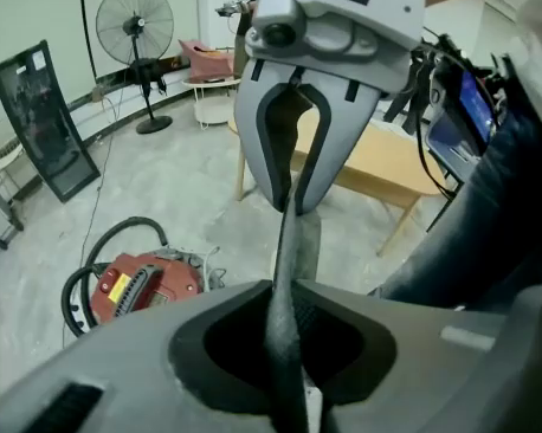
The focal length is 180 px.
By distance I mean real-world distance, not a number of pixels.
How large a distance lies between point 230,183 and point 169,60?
2486mm

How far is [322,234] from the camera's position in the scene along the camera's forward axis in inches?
36.83

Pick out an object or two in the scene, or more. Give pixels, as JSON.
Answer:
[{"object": "pedestal fan", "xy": [136, 25]}, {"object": "black panel", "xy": [47, 120]}]

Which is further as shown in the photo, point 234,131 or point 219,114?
point 219,114

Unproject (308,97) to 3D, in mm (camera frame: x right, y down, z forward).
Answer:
(26, -82, 105)

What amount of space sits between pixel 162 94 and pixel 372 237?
2.89 m

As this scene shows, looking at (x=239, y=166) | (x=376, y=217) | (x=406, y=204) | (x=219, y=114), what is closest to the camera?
(x=406, y=204)

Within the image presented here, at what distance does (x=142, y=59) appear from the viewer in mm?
1425

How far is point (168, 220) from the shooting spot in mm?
928

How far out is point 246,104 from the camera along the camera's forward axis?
0.372 ft

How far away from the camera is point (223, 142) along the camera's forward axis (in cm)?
144.5

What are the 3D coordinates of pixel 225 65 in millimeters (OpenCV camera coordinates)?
(-634, -1997, 1854)

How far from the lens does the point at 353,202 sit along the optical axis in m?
1.08

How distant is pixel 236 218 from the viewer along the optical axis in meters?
0.97

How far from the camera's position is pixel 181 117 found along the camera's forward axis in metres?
1.78

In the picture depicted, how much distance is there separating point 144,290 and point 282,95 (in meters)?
0.37

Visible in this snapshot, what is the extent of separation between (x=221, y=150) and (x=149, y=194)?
652 millimetres

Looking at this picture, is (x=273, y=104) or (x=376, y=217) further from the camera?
(x=376, y=217)
